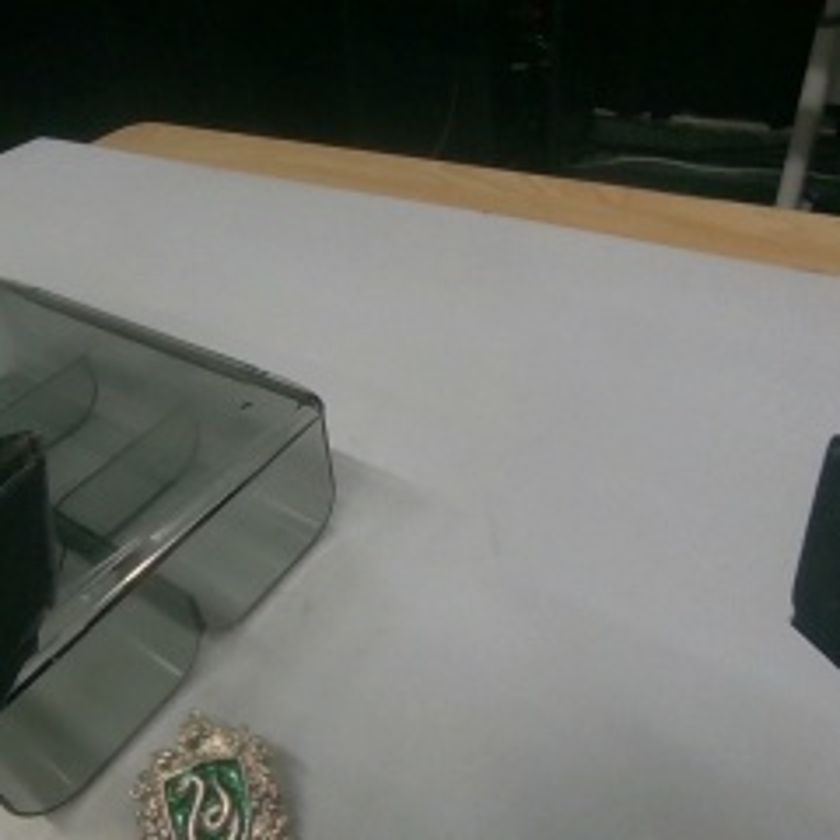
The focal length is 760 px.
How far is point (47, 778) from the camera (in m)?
0.18
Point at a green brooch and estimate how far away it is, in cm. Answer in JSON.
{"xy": [211, 789], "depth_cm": 17.2}
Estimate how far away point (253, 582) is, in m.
0.22
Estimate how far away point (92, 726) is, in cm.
18.6
